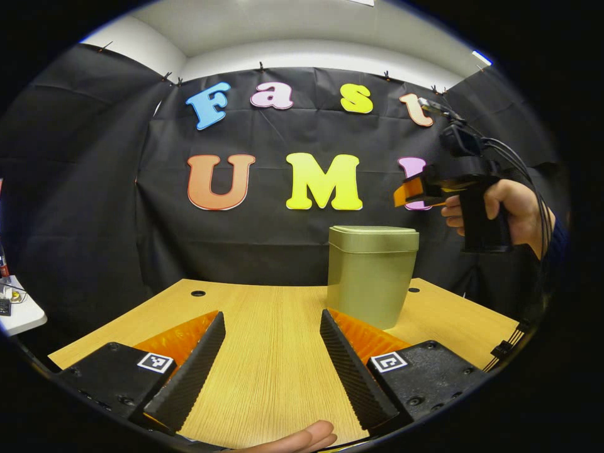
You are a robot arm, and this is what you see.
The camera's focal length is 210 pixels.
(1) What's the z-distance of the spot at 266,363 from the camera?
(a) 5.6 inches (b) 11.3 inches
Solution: (b) 11.3 inches
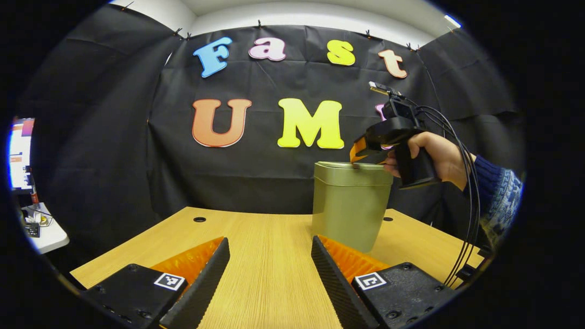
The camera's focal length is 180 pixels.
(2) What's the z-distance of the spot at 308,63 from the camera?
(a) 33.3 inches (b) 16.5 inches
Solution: (a) 33.3 inches
